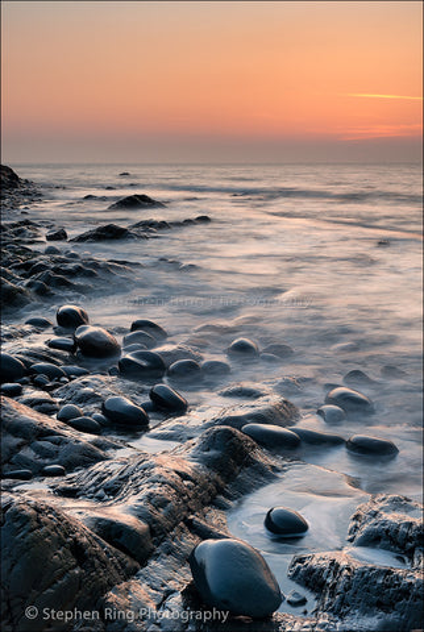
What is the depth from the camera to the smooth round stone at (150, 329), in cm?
539.5
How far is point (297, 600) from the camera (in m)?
1.682
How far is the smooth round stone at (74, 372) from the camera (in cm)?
400.0
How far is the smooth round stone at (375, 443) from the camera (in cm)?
306.6
